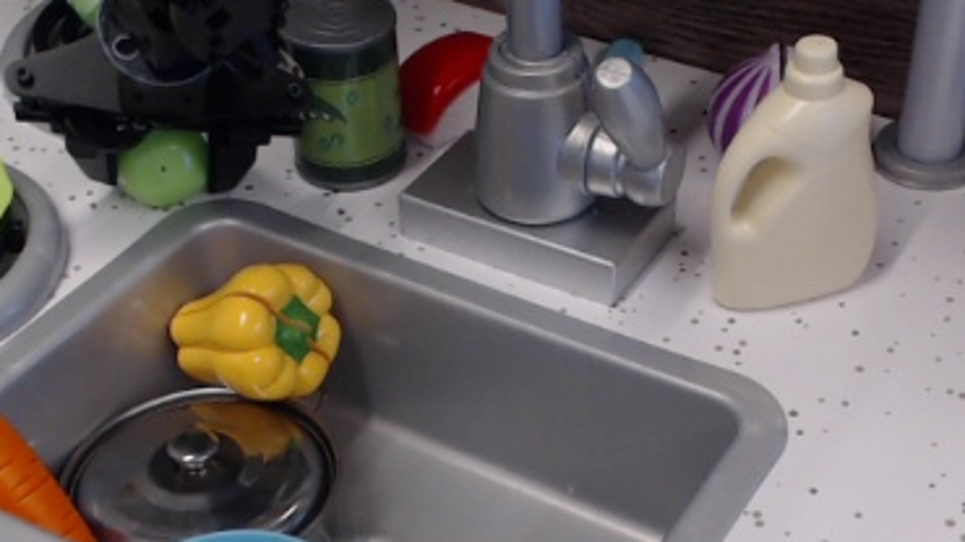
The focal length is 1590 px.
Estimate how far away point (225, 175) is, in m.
0.60
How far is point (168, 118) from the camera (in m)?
0.55
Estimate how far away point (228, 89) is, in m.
0.56
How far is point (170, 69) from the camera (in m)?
0.50
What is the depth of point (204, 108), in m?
0.55
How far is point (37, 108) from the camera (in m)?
0.56
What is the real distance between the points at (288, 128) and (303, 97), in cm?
2.1
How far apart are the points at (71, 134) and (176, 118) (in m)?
0.04
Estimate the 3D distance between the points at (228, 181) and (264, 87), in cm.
5.6
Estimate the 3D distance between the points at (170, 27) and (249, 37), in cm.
3.3
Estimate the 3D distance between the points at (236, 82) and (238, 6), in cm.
8.7
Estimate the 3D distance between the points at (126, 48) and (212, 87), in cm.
5.4
